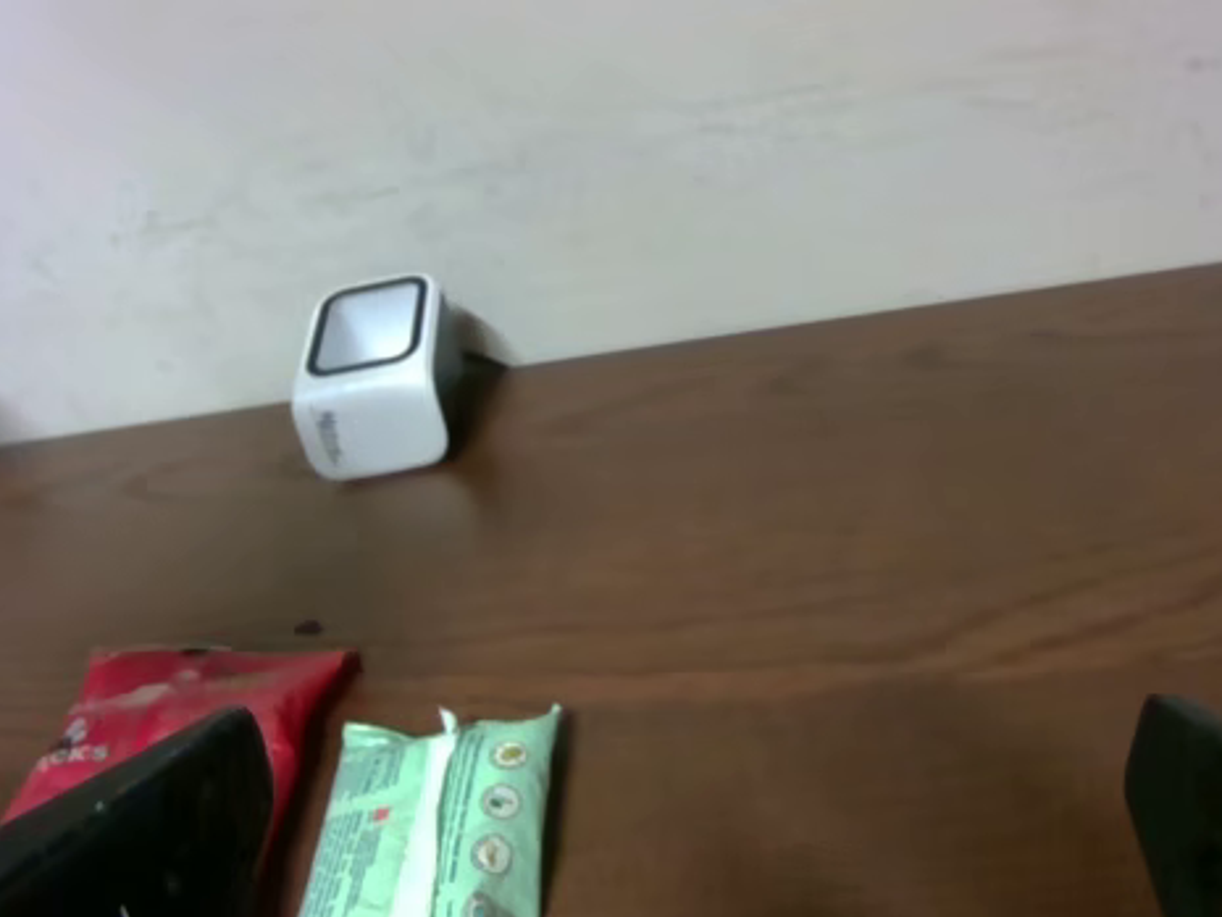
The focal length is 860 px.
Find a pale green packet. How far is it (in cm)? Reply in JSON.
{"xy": [427, 852], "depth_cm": 25.4}
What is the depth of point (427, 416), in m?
0.506
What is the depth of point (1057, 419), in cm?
44.5
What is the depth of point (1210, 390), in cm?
44.4
